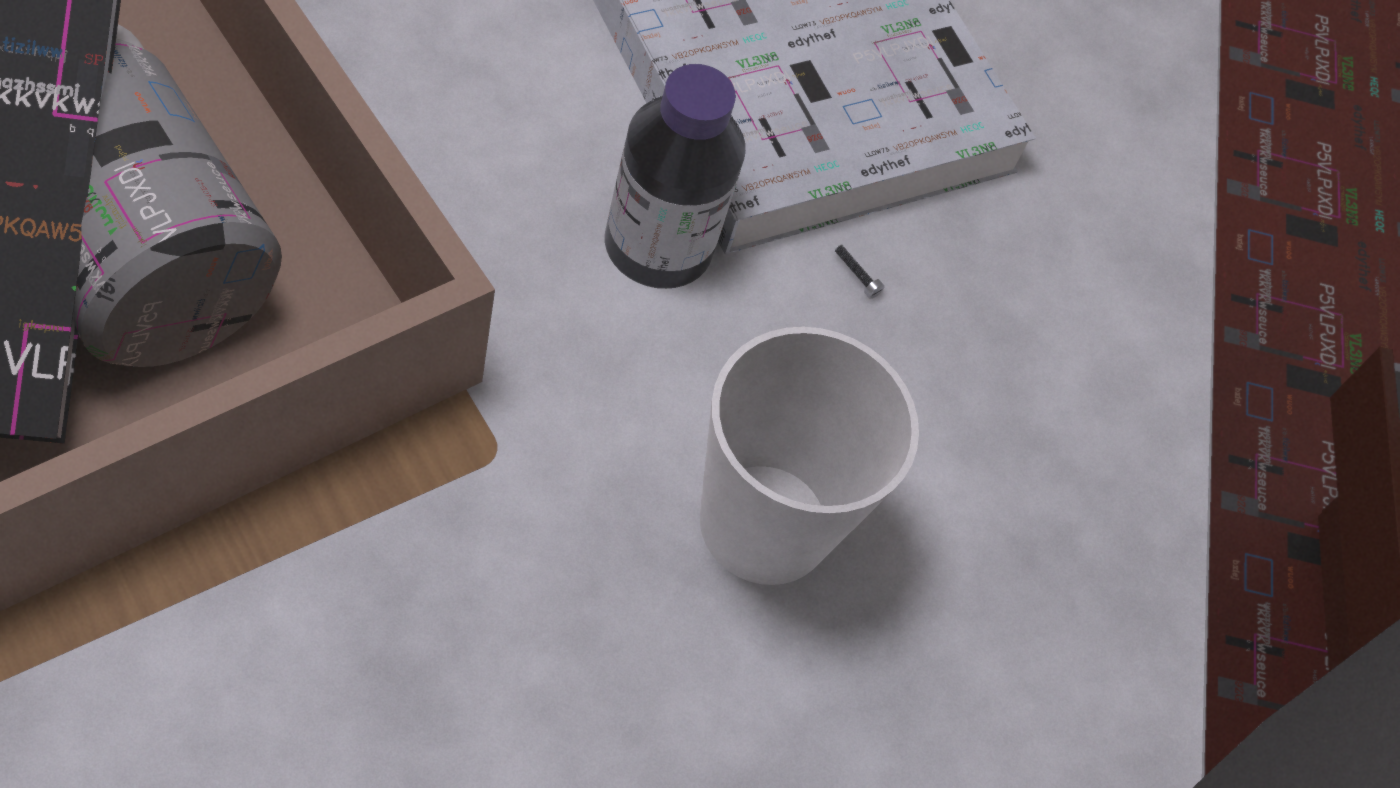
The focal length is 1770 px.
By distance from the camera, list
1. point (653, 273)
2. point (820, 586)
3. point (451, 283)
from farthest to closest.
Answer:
point (653, 273) → point (820, 586) → point (451, 283)

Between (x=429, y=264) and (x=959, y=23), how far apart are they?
32.4 cm

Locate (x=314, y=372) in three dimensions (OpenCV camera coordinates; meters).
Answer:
(-0.149, -0.008, 0.682)

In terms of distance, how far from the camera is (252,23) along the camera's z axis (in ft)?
2.612

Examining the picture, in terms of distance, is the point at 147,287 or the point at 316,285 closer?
the point at 147,287

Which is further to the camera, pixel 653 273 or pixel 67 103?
pixel 653 273

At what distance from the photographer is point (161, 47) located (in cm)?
83.4

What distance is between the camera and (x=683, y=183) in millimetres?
752

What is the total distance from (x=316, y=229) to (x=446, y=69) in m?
0.116

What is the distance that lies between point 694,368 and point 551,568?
120mm

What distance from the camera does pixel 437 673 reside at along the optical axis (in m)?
0.709

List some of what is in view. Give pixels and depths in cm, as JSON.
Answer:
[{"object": "bottle", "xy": [676, 180], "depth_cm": 75.2}, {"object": "cup", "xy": [801, 448], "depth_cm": 76.3}]

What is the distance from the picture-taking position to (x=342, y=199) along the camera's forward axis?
2.611ft

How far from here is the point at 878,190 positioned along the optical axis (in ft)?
2.789

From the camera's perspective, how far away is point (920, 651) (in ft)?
2.464

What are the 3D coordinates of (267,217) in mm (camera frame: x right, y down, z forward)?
(-195, -80, 798)

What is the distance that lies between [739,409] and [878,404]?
2.28 inches

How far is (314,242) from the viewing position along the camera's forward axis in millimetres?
795
